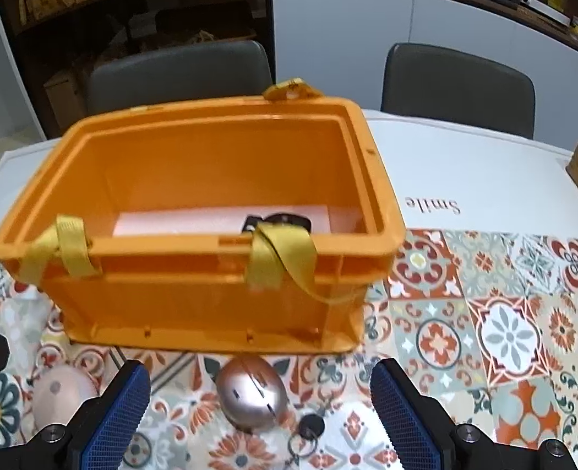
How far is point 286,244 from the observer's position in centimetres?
17.5

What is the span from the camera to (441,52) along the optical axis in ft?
1.814

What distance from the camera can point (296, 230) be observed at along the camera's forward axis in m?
0.178

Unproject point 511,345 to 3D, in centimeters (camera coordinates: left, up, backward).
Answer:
(-24.1, -10.8, -29.2)

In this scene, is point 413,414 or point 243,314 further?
point 243,314

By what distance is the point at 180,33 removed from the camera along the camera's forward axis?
1.034 meters

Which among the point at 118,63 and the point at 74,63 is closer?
the point at 118,63

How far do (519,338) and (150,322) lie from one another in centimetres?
37.9

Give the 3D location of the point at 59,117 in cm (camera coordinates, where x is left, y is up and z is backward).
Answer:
(85.2, 47.8, -102.3)

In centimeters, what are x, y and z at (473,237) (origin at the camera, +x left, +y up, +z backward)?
(-23.9, 0.2, -39.4)

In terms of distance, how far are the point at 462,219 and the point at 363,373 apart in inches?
10.23

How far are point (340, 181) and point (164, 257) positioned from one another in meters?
0.186

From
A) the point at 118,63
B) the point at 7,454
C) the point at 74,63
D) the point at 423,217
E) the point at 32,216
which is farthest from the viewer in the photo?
the point at 74,63

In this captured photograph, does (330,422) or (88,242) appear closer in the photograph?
(88,242)

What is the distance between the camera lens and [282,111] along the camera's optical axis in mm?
312

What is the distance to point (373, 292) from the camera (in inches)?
13.21

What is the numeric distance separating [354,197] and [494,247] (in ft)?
0.842

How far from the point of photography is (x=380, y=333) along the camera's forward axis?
0.999 feet

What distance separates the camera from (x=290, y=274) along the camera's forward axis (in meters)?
0.177

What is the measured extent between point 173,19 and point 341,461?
140.9 cm

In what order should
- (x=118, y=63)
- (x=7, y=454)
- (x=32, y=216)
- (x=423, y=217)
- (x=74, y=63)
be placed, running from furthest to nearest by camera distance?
(x=74, y=63), (x=118, y=63), (x=423, y=217), (x=32, y=216), (x=7, y=454)

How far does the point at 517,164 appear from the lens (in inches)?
20.83

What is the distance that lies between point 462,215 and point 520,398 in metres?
0.249
